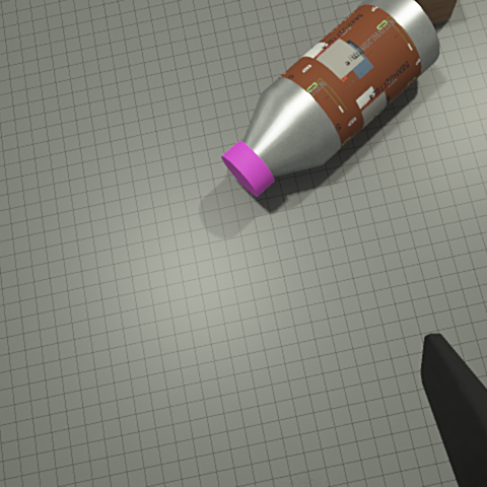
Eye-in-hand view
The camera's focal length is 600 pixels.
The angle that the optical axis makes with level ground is 75 degrees.
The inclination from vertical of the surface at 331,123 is 45 degrees.
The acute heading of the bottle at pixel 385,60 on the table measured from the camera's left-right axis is 42 degrees.
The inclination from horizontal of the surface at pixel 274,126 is 27 degrees.
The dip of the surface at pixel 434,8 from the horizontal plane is 90 degrees.
